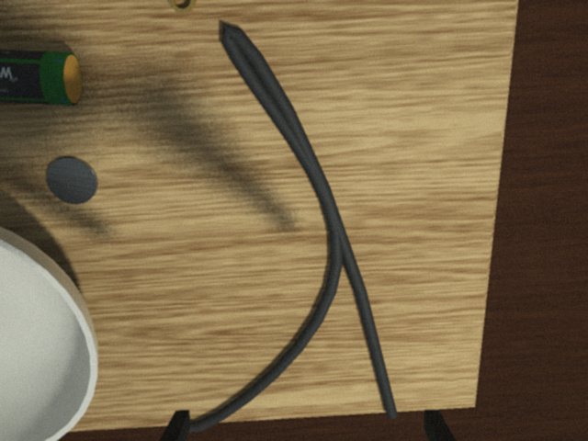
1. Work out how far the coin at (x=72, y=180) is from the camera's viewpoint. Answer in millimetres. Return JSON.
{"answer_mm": 236}
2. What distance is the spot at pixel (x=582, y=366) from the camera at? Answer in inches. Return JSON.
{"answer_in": 47.5}
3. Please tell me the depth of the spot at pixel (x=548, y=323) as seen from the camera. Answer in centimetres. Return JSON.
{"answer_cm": 115.6}
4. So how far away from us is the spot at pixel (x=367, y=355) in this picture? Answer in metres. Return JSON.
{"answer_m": 0.283}
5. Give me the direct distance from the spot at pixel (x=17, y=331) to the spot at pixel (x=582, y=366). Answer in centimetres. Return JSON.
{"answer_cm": 127.7}
